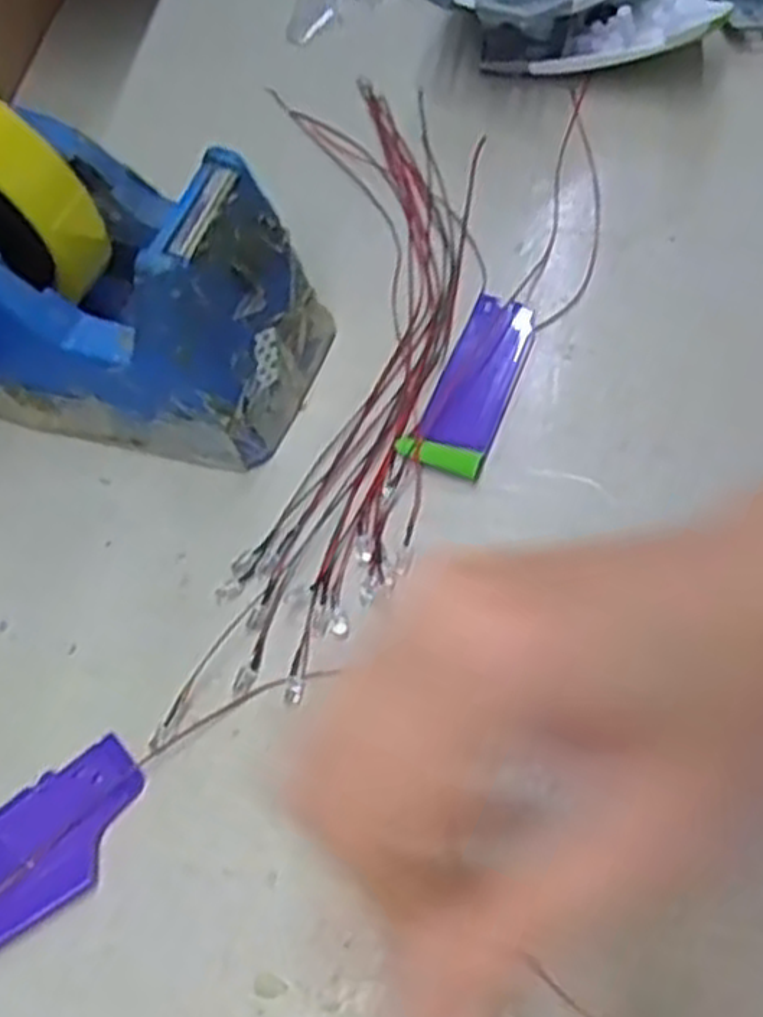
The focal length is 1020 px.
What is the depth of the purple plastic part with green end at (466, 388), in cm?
37.9
